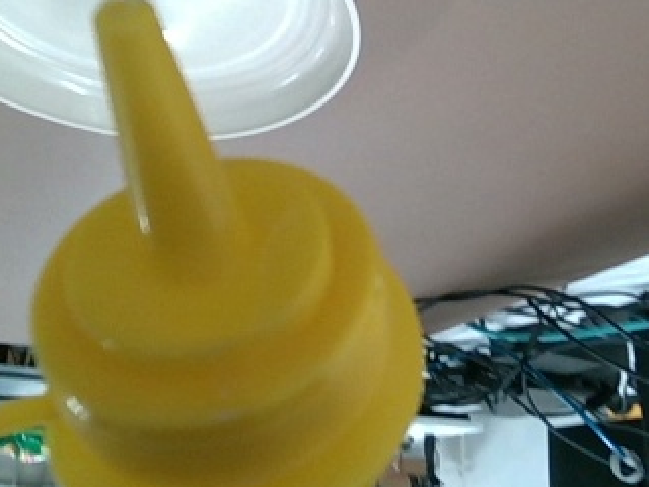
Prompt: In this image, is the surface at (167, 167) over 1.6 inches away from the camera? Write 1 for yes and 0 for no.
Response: 1

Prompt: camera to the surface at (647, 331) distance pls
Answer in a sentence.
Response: The distance from the camera to the surface at (647, 331) is 78.3 centimeters.

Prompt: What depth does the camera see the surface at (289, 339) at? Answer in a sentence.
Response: The estimated depth of the surface at (289, 339) from the camera is 8.5 centimeters.

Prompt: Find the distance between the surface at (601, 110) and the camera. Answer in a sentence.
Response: From the viewpoint of this photo, the surface at (601, 110) is 42.6 centimeters away.

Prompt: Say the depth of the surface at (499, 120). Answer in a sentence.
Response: Relative to the camera, the surface at (499, 120) sits at a depth of 44.4 centimeters.

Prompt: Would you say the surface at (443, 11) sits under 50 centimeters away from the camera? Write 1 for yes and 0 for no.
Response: 1

